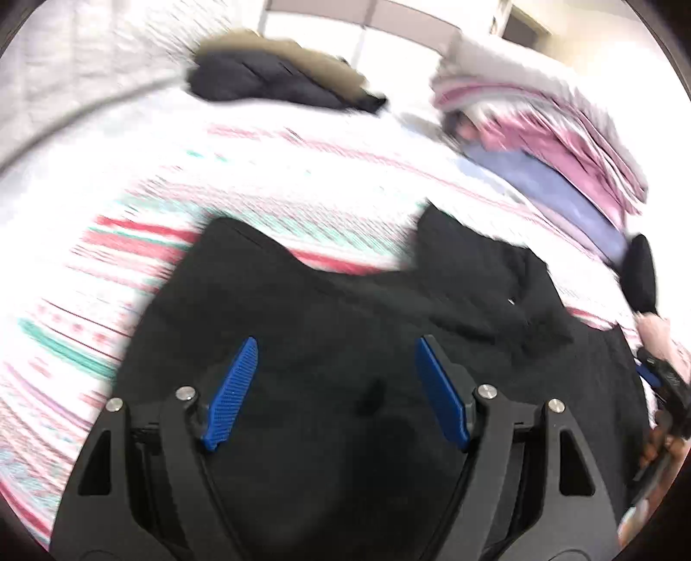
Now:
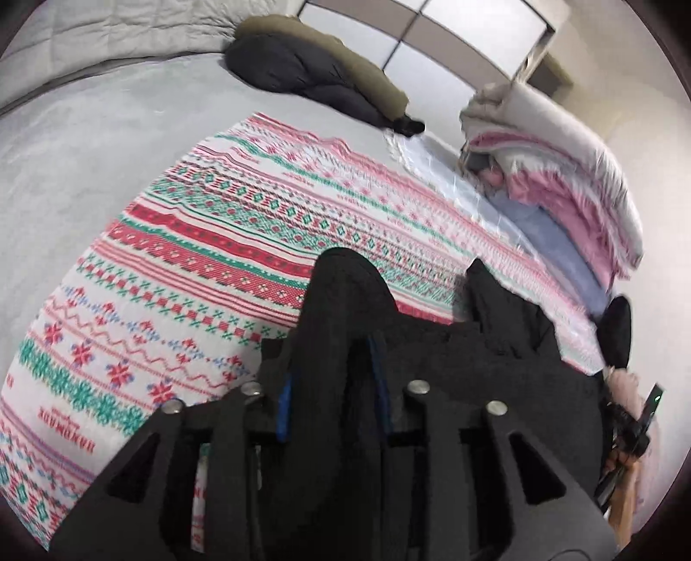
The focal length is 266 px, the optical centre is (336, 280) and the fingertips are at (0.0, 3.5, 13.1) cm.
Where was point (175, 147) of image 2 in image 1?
[135, 169]
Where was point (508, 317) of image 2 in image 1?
[479, 262]
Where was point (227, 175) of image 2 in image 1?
[174, 182]
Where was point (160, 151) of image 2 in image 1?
[121, 175]
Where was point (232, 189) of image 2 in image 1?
[177, 191]
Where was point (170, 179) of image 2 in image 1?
[128, 195]
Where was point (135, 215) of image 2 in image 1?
[98, 223]
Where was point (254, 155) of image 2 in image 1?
[201, 161]
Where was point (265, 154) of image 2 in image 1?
[212, 157]
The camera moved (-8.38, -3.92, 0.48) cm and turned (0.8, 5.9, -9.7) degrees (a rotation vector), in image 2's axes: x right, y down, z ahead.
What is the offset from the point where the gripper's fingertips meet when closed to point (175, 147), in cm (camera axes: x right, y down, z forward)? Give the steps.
In image 1: (135, 169)
Lens distortion: too large to triangulate
Depth by eye ≈ 22.0 cm
Right of the camera ≈ -17.1 cm
Down from the camera ≈ -14.3 cm
Offset = (right, down, depth) − fingertips = (-17.1, -14.3, 22.0) − (0.0, 3.5, 13.1) = (-17.1, -17.8, 8.9) cm
Between the fingers? no
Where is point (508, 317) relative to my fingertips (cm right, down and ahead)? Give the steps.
In image 1: (479, 262)
Lens distortion: too large to triangulate
Depth by eye ≈ 28.4 cm
Right of the camera ≈ 21.8 cm
Down from the camera ≈ 4.7 cm
Offset = (right, down, depth) − fingertips = (21.8, 4.7, 28.4) − (0.0, 3.5, 13.1) = (21.8, 1.2, 15.3) cm
Between the fingers? no
